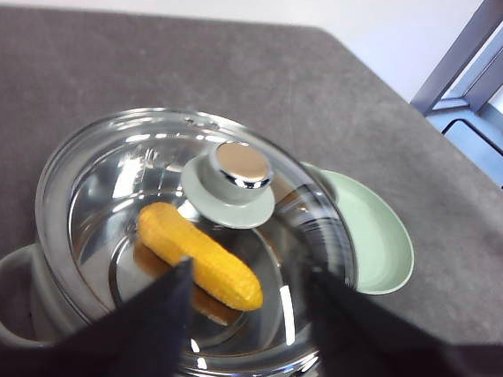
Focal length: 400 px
Looking at the image, how far left or right of the fingertips is the lid @ (123, 164)?
(1) 11 cm left (2) 11 cm right
1
Looking at the image, how far left or right of the fingertips is the corn @ (164, 230)?
(1) 6 cm left (2) 6 cm right
1
Along the gripper's forward direction, how far do the fingertips have left to the corn @ (164, 230)?
(1) 9 cm (2) 16 cm
2
